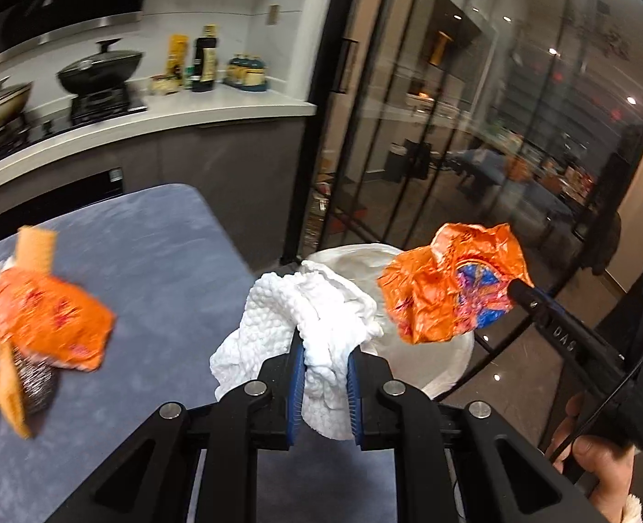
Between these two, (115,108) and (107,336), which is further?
(115,108)

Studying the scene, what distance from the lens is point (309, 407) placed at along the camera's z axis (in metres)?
0.111

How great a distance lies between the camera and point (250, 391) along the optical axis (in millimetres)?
73

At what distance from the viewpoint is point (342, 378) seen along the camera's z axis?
10.0cm

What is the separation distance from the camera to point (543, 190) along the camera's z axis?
47.3 cm

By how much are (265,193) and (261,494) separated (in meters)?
0.975

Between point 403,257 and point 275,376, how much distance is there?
153mm

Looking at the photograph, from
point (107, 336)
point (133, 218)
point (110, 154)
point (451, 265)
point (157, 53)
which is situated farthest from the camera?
point (157, 53)

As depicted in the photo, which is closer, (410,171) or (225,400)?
(225,400)

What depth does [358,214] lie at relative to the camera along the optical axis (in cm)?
97.0

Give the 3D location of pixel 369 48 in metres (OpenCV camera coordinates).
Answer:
(0.139, -0.623, 0.646)

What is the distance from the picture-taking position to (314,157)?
1057 mm

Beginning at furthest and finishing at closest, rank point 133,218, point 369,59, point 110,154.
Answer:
point 369,59, point 110,154, point 133,218

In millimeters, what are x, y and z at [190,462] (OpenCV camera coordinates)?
(-35, 53, 55)

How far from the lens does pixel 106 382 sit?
7.78 inches

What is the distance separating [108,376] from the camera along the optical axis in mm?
203

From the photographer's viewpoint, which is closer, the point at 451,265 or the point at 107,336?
the point at 451,265

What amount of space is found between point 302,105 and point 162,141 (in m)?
0.470

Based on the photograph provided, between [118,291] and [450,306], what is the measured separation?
35.3cm

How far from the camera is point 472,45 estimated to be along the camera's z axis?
45.8cm

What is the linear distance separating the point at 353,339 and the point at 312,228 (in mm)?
1179

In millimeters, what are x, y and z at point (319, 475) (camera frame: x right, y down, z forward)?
(-2, 186, 194)

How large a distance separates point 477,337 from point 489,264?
0.632m
